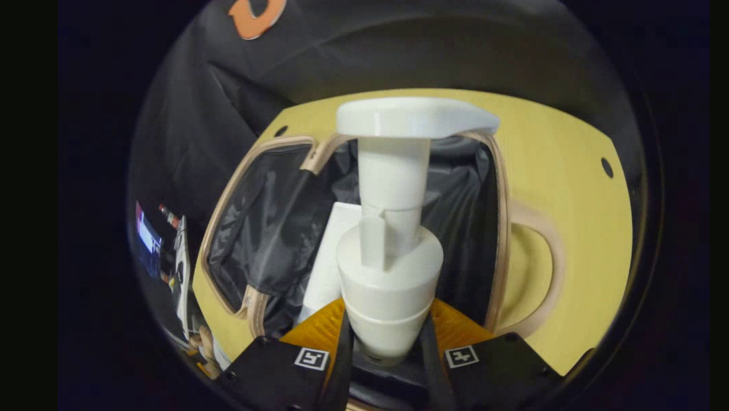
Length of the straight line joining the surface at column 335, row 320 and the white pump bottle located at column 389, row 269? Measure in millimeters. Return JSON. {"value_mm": 57}
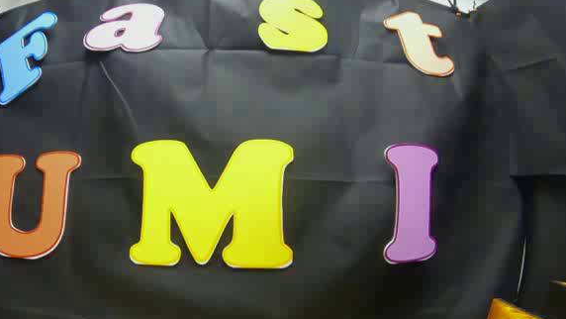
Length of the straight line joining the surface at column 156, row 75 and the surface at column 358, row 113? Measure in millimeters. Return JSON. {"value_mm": 457}
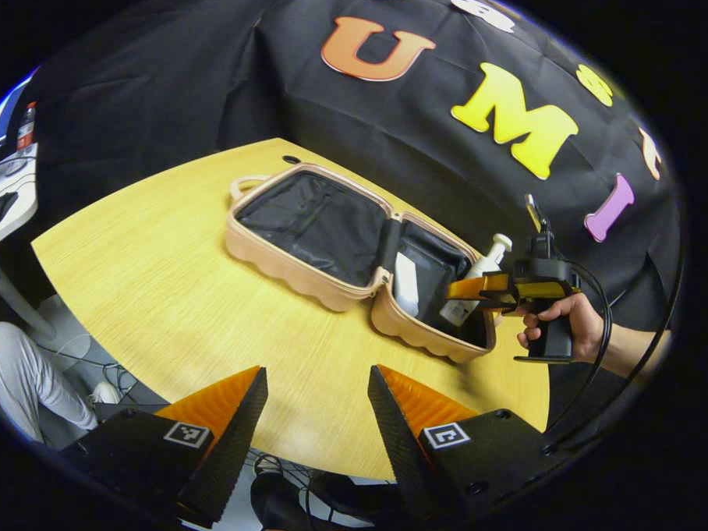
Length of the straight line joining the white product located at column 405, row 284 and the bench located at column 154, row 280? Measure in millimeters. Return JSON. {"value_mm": 348}
